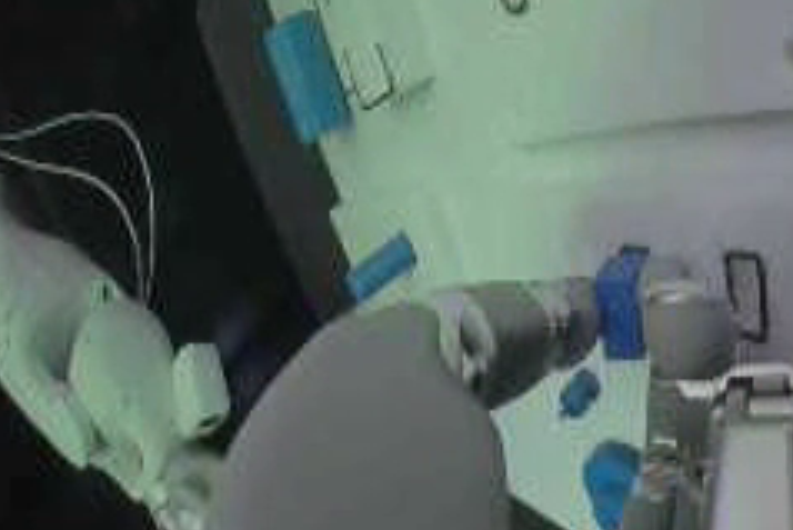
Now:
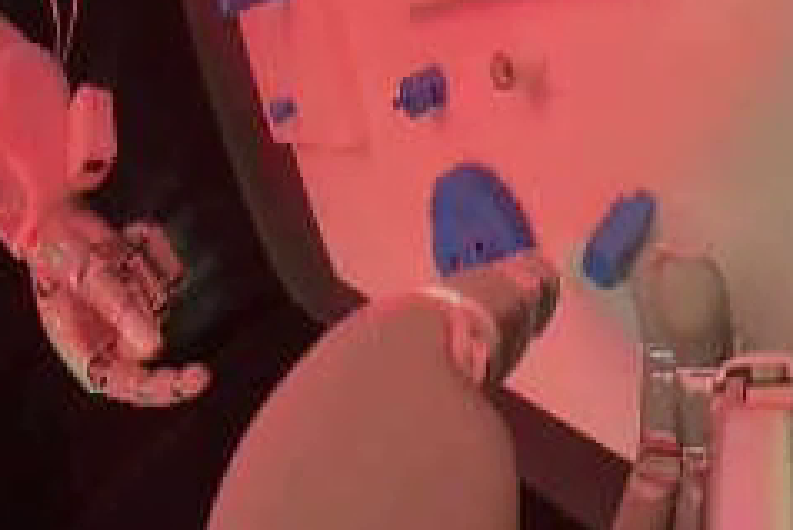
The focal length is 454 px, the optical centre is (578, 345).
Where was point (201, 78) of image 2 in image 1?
[283, 252]
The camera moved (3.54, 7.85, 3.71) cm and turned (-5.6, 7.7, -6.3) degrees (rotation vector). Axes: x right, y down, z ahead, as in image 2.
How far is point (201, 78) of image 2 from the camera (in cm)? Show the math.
In image 1: (283, 252)
Lens distortion: too large to triangulate
Depth by eye ~ 42.2 cm
